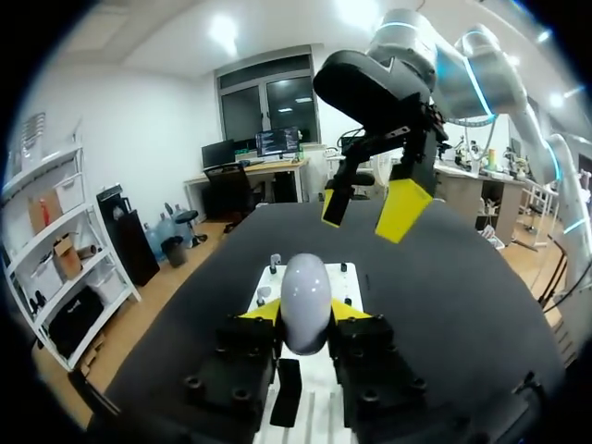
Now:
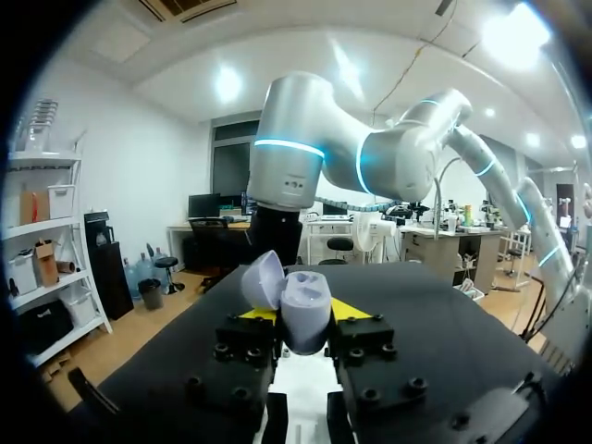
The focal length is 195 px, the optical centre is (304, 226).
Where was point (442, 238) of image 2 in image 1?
[465, 178]
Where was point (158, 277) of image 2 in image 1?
[180, 234]
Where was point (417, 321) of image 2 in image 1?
[442, 269]
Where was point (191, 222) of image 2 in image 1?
[207, 172]
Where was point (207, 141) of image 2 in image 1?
[213, 92]
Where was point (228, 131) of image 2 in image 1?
[233, 78]
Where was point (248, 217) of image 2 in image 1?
[264, 158]
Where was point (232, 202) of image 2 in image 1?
[247, 145]
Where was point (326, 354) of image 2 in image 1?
hidden
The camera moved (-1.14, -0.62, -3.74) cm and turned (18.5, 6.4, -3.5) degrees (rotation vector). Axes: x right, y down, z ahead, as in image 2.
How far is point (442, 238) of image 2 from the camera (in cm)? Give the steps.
Same point in image 1: (465, 178)
Lens distortion: too large to triangulate
Depth by eye ~ 124.1 cm
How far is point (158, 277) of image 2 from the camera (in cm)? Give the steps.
Same point in image 1: (180, 234)
Lens distortion: too large to triangulate
Depth by eye ~ 172.7 cm
